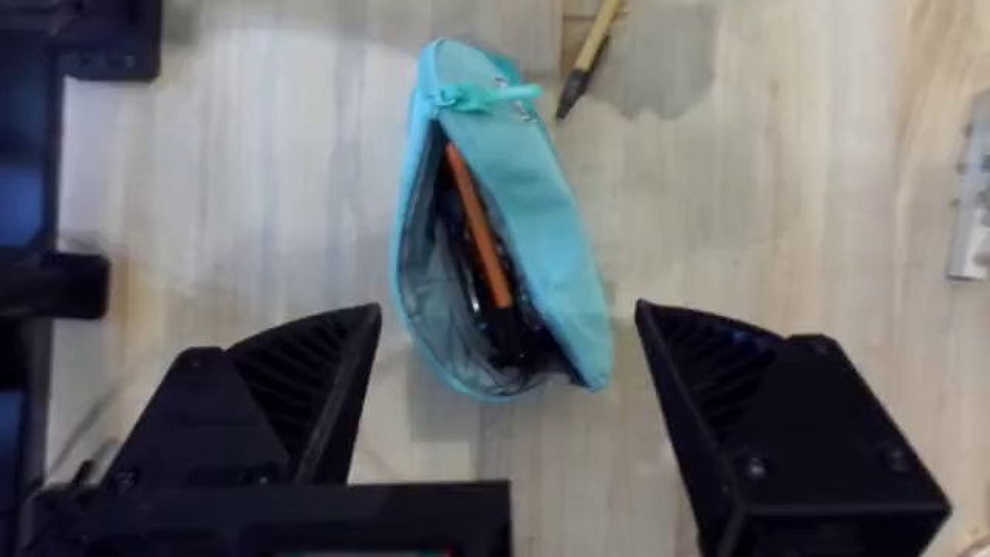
breadth of the bag (centimetres) ... 10.8
the bag long side (centimetres) ... 20.5
viewer distance to the bag (centimetres) ... 31.0
